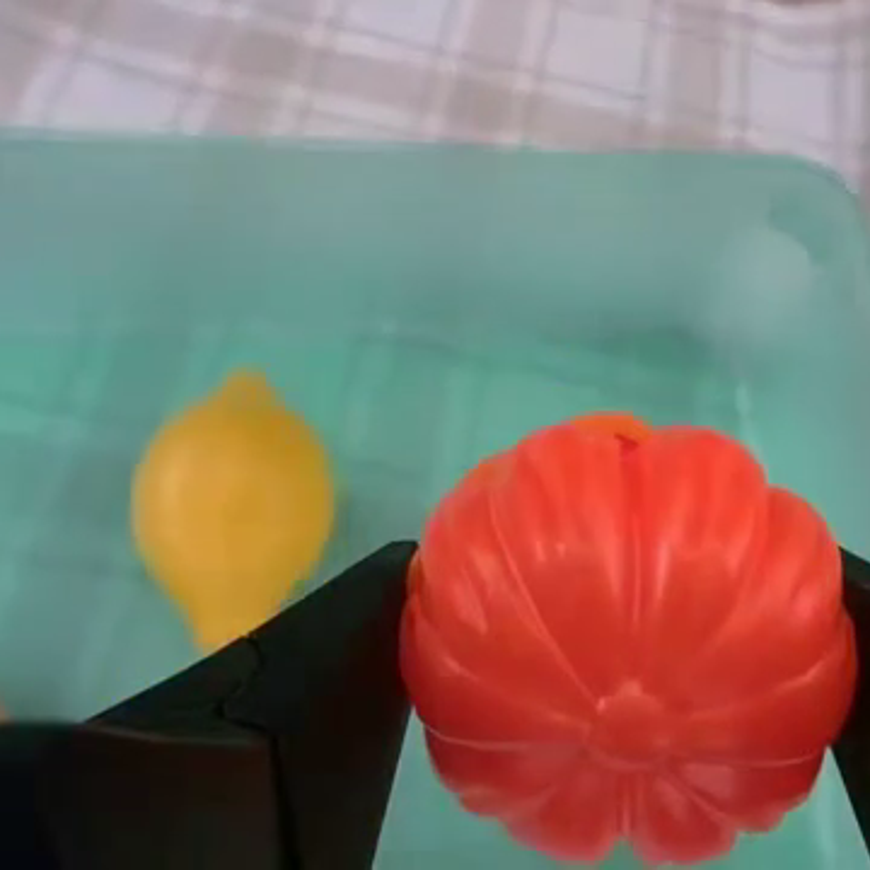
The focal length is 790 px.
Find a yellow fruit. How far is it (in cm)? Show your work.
Position in the image: (233, 484)
Opposite edges: (151, 570), (319, 445)
Span in pixels = √((319 − 151)² + (570 − 445)²) = 209 px
True span ≈ 4.4 cm
Depth = focal length × true span / span in pixels = 790 × 4.4 / 209 = 16.6 cm
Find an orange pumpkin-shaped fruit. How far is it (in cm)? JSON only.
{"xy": [629, 663], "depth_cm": 7.2}
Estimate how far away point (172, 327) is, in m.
0.219
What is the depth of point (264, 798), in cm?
5.6
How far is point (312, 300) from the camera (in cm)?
22.2
